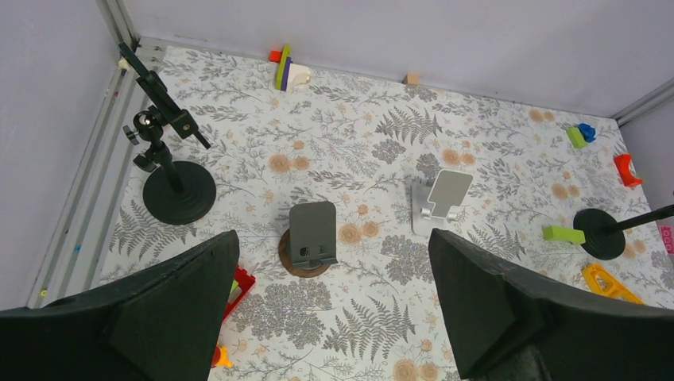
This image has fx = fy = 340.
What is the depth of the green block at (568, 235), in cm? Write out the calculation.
Physical size ≈ 8.2 cm
Opposite edges: (543, 232), (584, 237)
Size in pixels = √((584 − 543)² + (237 − 232)²) = 41 px
Depth = focal length × physical size ÷ size in pixels = 340 × 8.2 ÷ 41 = 68.0 cm
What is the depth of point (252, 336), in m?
0.508
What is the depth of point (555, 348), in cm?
6.4
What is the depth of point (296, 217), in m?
0.481
